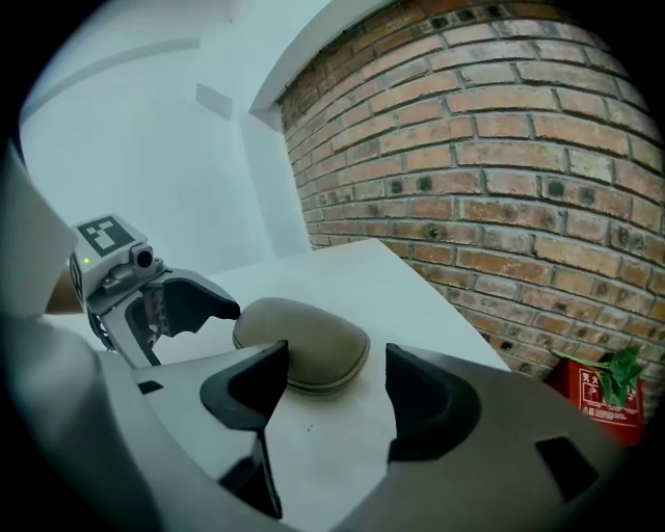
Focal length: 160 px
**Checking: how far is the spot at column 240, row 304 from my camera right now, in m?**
Somewhere near 0.28m.

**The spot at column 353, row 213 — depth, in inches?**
The camera is 21in from the spot at column 353, row 213.

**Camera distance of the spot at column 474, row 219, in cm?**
Roughly 27cm from the viewpoint.

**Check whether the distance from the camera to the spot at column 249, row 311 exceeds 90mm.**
yes

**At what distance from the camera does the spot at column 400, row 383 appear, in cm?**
About 7cm from the camera.

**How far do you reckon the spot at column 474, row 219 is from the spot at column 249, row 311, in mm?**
I get 442mm.

